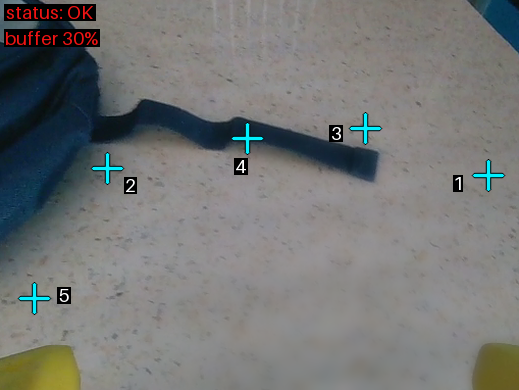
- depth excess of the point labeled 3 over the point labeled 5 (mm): 83
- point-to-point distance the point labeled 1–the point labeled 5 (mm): 258
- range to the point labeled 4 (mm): 251
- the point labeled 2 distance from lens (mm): 237
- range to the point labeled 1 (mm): 241
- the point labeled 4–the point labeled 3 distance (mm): 80
